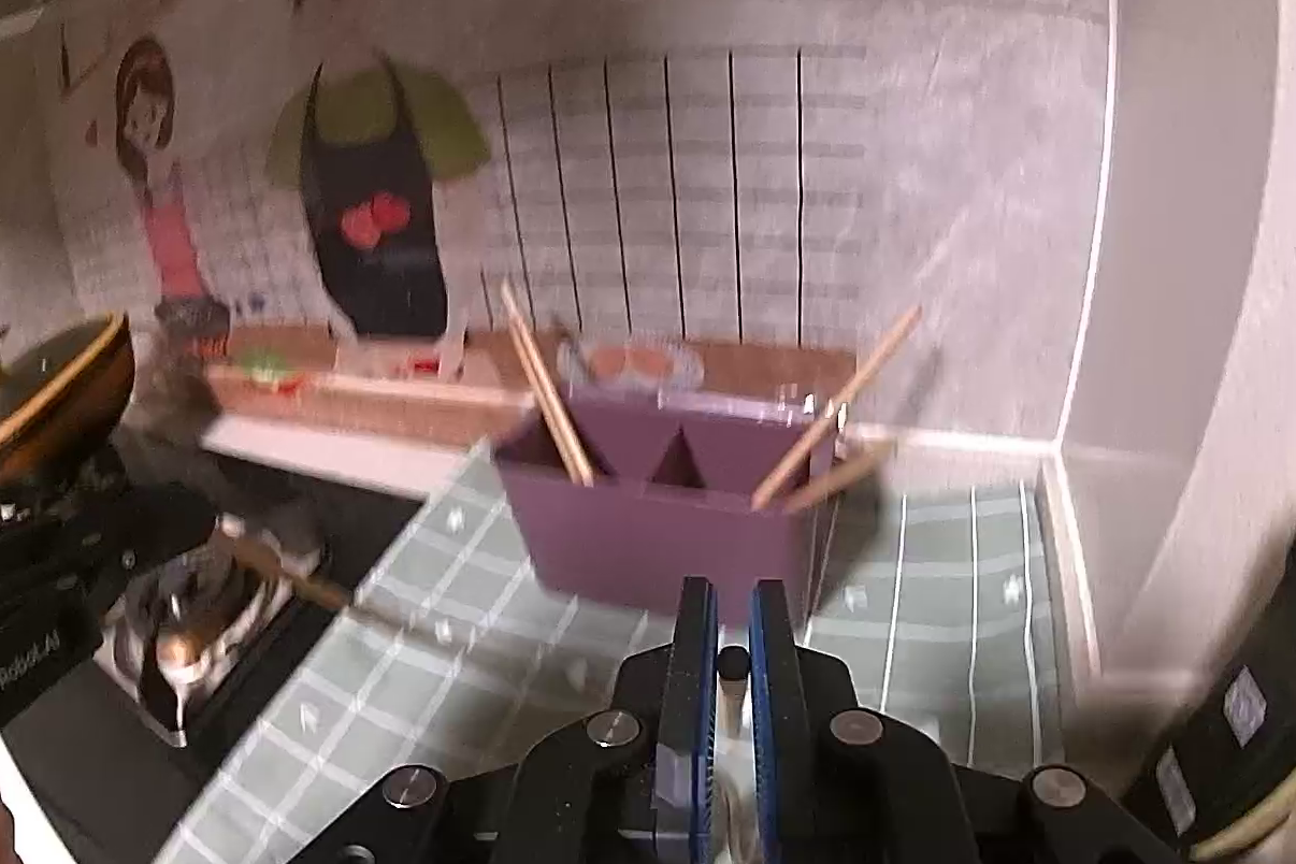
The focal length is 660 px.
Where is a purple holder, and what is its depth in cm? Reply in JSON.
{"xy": [666, 509], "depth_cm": 33.9}
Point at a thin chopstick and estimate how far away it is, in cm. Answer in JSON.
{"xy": [791, 460], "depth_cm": 37.3}
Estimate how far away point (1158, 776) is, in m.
0.223
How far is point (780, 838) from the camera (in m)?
0.064
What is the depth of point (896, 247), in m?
0.388
